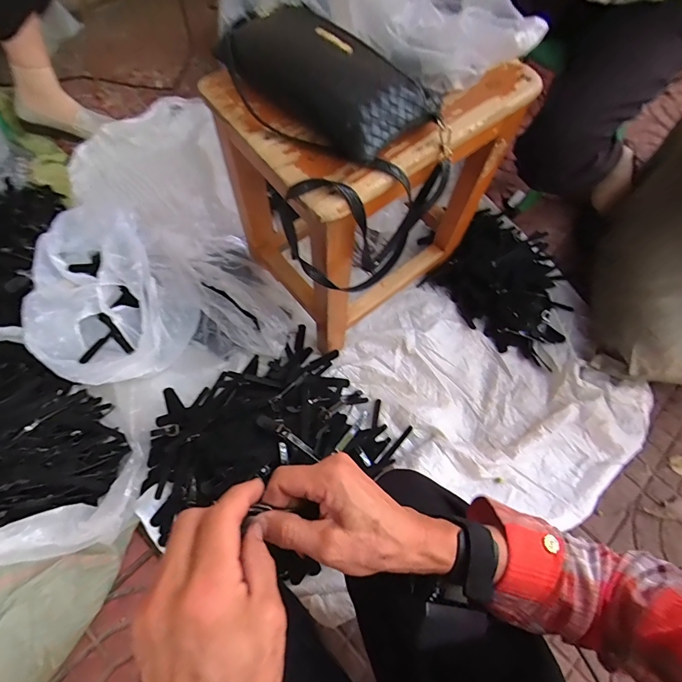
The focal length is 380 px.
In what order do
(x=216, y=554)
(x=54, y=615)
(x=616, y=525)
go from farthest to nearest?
(x=616, y=525)
(x=54, y=615)
(x=216, y=554)

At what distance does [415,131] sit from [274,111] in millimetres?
146

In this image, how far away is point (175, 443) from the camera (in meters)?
0.576

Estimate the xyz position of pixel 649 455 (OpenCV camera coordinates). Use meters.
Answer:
(0.553, 0.205, 0.678)

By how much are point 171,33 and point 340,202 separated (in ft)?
3.543

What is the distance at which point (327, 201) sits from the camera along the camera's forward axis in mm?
352

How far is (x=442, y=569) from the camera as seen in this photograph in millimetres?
257

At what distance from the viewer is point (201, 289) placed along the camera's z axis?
61.3 centimetres

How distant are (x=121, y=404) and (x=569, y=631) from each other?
0.638 metres

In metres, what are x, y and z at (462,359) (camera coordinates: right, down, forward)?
(0.228, 0.035, 0.709)

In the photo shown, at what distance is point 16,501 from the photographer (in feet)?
1.651

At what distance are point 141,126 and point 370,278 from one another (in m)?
0.755

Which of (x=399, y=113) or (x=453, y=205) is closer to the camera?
(x=399, y=113)

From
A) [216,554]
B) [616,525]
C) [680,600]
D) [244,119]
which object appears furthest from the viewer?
[616,525]

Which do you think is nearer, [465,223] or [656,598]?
[656,598]

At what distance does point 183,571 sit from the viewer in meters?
0.180

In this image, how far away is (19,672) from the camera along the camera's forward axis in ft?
1.518

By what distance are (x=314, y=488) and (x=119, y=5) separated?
1.450 meters

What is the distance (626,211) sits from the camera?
2.550 feet

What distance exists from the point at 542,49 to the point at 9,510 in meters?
1.120

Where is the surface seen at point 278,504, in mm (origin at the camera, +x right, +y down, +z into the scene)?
(-42, 111, 256)

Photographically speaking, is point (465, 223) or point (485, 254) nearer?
point (465, 223)

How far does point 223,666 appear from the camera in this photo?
6.30 inches
